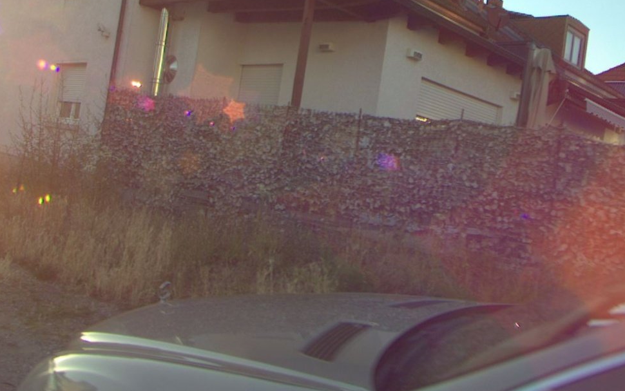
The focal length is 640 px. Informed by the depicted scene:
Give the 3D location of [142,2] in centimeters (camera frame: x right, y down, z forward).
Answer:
(-295, -321, 1063)

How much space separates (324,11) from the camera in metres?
8.90

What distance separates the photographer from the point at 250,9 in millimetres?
9582

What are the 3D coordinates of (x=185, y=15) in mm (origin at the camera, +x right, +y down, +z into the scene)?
(-2202, -2976, 10664)

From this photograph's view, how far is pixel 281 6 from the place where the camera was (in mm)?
9022

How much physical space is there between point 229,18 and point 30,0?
241 inches

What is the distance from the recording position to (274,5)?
9.16m

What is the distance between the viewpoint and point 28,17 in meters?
13.9

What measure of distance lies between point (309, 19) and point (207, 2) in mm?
2394

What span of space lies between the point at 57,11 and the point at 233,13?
202 inches

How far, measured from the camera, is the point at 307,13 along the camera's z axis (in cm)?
798

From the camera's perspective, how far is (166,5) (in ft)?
33.8

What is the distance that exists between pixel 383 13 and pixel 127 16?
4.78 m

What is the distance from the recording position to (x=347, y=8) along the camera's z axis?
835 centimetres

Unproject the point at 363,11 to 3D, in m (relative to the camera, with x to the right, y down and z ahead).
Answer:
(0.69, -2.44, 8.68)

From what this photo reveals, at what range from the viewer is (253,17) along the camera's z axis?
10405 mm
